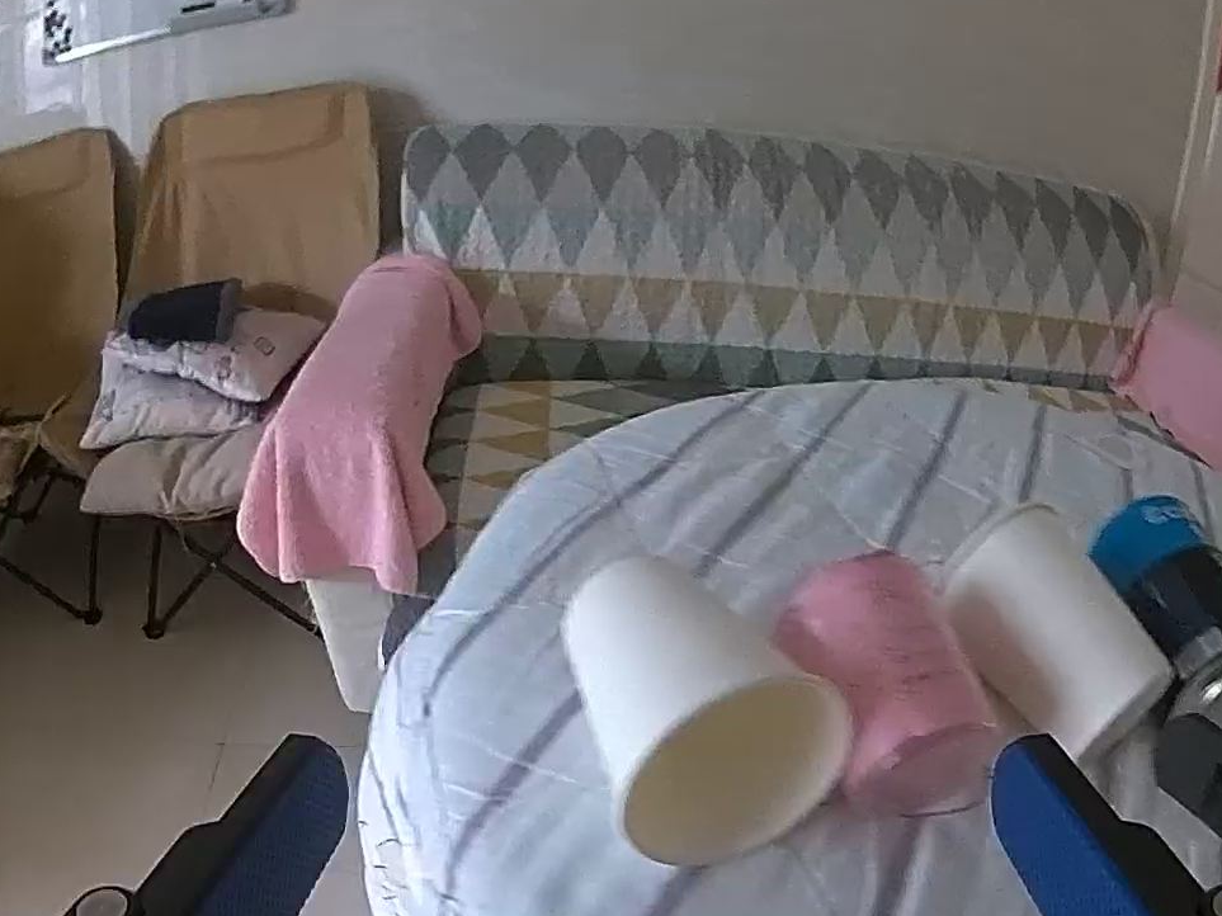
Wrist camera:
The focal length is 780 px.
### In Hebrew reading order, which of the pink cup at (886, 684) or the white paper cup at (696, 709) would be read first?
the pink cup

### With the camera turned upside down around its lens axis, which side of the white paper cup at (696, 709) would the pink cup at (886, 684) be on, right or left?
left

